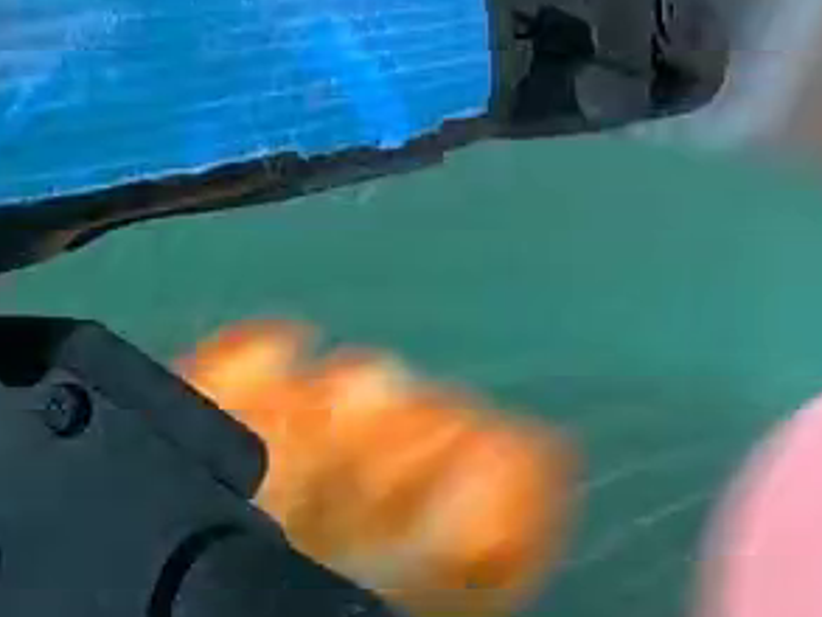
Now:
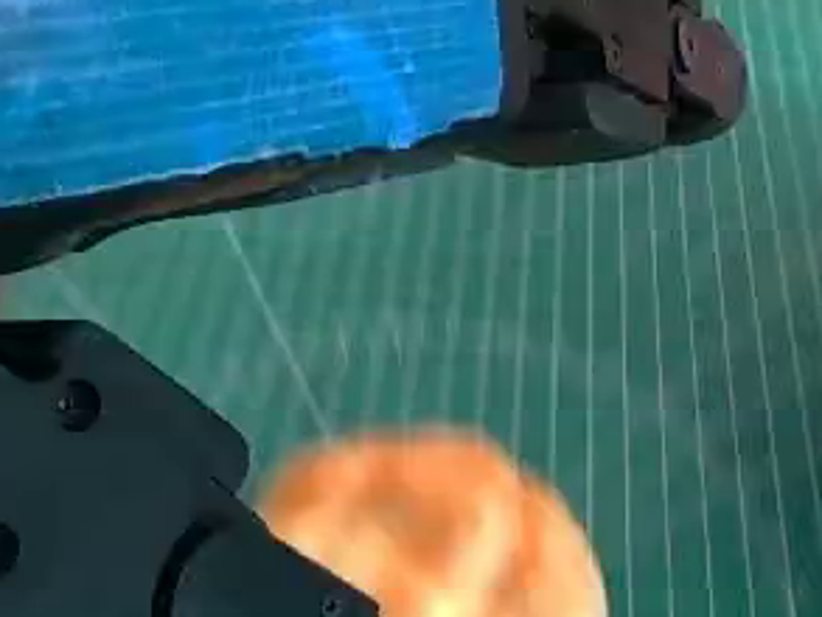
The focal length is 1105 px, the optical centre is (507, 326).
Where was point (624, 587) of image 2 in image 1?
out of view
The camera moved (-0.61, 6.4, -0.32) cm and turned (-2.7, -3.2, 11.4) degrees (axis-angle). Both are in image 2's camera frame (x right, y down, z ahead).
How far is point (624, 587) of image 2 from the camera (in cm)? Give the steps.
Match in image 1: out of view, so can't triangulate
Depth: about 25.9 cm
